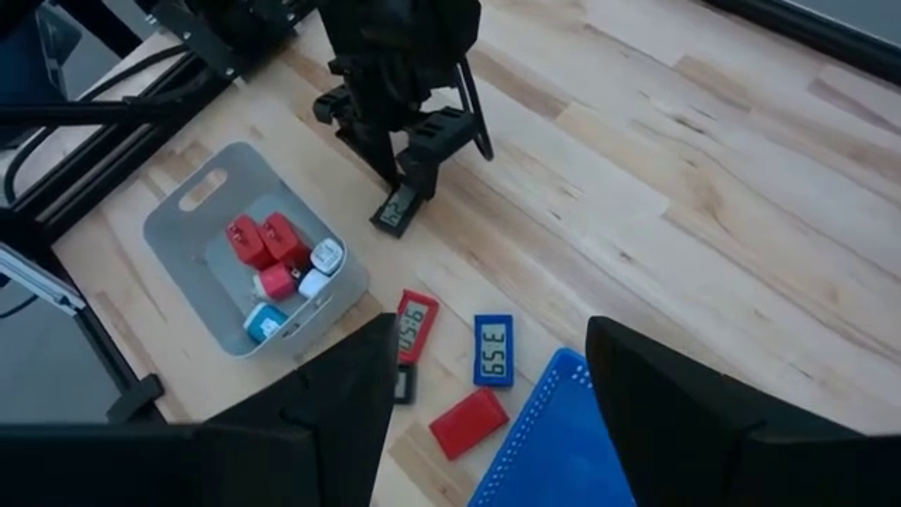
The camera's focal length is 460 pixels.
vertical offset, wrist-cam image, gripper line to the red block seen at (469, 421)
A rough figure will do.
Down: 8 in.
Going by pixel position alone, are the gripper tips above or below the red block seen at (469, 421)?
Above.
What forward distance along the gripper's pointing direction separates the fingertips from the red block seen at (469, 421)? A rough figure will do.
9 in.
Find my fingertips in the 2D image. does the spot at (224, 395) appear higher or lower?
Lower.
